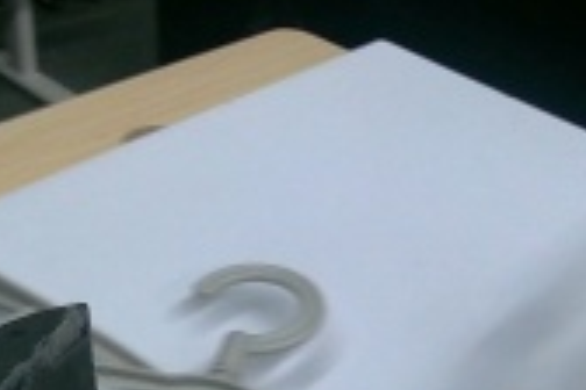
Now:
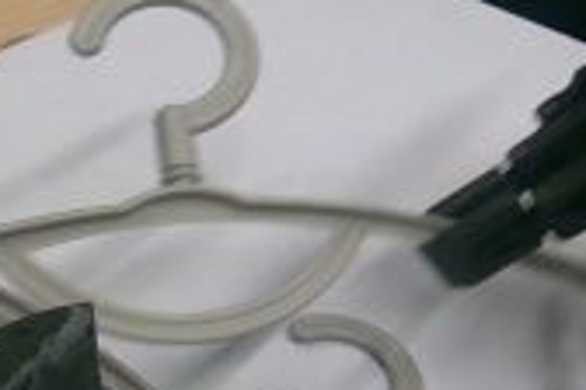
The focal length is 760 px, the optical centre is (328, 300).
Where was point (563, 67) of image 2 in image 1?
out of view
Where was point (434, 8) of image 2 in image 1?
[510, 126]
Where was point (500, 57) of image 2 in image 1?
[571, 173]
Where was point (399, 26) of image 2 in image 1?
[479, 140]
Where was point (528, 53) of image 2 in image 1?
out of view
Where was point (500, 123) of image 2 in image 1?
[572, 234]
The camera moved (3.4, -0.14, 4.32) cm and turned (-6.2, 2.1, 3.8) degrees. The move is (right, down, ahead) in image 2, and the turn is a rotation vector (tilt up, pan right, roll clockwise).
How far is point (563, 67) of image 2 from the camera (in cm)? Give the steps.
Same point in image 1: out of view, so can't triangulate
Depth ≈ 49.4 cm
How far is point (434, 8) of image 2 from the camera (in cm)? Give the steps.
Same point in image 1: (510, 126)
Lens distortion: small
With the camera's turn undone = (510, 126) rotated by (6.2, -2.1, -3.8) degrees = (471, 27)
Disparity in x = 471 − 434 = 37 px
Pixels from centre = 471 − 328 = 143 px
Depth = (focal length × move right − pixels from centre × move ahead) ÷ disparity = (760 × 3.4 − 143 × 4.32) ÷ 37 = (2584 − 617.76) ÷ 37 = 1966.24 ÷ 37 = 53.1 cm
